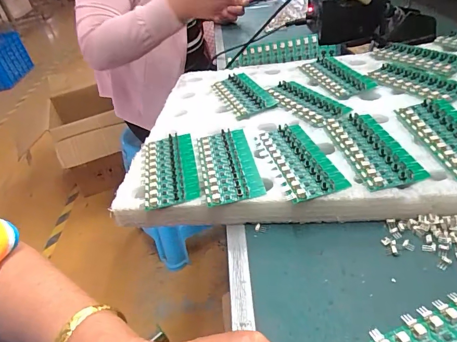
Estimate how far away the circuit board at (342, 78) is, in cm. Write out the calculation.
Edges: (299, 67), (377, 85)
True size: about 12.4 cm
Apparent size = sqrt((377 - 299)^2 + (85 - 67)^2) = 80 px
Focal length: about 370 px
Depth = focal length * true size / apparent size = 370 * 12.4 / 80 = 57.4 cm
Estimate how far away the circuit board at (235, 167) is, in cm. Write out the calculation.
Edges: (222, 130), (240, 201)
True size: about 8.6 cm
Apparent size = sqrt((240 - 222)^2 + (201 - 130)^2) = 73 px
Depth = focal length * true size / apparent size = 370 * 8.6 / 73 = 43.6 cm
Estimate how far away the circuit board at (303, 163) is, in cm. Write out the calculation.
Edges: (265, 131), (322, 196)
True size: about 9.7 cm
Apparent size = sqrt((322 - 265)^2 + (196 - 131)^2) = 86 px
Depth = focal length * true size / apparent size = 370 * 9.7 / 86 = 41.7 cm
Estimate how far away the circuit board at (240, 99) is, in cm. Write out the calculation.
Edges: (229, 74), (263, 111)
True size: about 7.9 cm
Apparent size = sqrt((263 - 229)^2 + (111 - 74)^2) = 50 px
Depth = focal length * true size / apparent size = 370 * 7.9 / 50 = 58.5 cm
